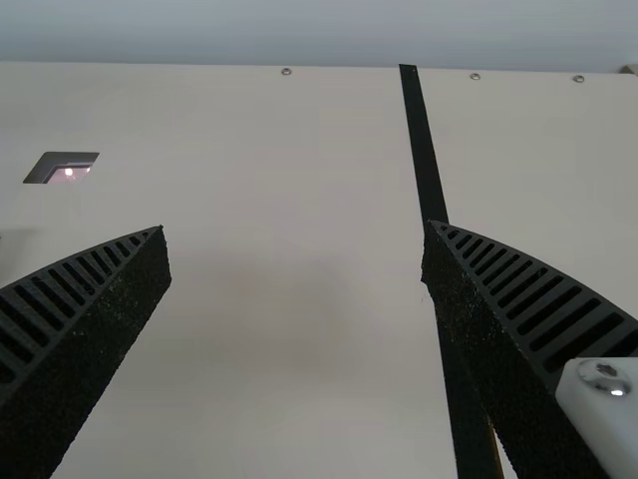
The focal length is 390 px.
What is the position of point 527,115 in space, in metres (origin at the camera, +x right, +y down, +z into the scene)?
(0.254, -0.151, 0.474)

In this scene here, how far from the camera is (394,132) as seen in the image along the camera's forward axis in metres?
0.451

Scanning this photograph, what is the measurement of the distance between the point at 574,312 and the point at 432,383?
21.8 cm

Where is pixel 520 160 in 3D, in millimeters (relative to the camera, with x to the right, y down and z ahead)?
(218, -86, 423)

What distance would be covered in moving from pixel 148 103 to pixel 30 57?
0.284 metres

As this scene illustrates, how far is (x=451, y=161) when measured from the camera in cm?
42.1

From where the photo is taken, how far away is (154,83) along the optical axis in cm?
51.6

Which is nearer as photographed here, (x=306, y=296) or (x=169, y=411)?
(x=169, y=411)

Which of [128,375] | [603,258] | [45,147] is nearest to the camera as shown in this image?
[128,375]

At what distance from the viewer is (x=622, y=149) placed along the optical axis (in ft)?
1.432

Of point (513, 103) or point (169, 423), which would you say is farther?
point (513, 103)

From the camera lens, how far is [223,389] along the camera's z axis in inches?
10.70

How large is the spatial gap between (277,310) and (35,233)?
244 millimetres

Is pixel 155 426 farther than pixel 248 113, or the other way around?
pixel 248 113

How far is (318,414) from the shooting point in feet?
0.855

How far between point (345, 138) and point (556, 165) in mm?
230

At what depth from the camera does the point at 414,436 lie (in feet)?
0.822

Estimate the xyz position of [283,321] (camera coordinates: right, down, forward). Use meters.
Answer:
(-0.028, 0.064, 0.304)

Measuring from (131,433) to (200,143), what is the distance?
0.983 feet

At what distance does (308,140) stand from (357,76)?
0.151 metres

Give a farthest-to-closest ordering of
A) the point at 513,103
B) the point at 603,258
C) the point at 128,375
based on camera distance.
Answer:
the point at 513,103, the point at 603,258, the point at 128,375

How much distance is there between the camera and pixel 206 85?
512 millimetres

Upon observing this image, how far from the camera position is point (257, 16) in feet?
1.814
